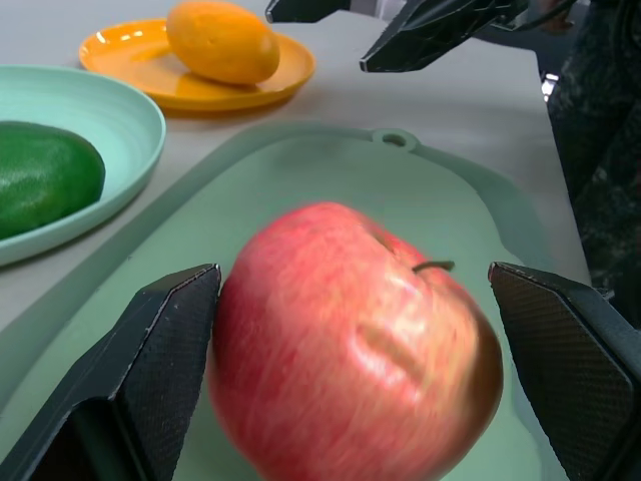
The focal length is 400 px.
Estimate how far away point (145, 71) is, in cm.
33.5
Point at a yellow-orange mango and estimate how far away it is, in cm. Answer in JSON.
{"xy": [223, 40], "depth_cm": 30.2}
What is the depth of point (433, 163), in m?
0.275
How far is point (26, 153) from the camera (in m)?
0.172
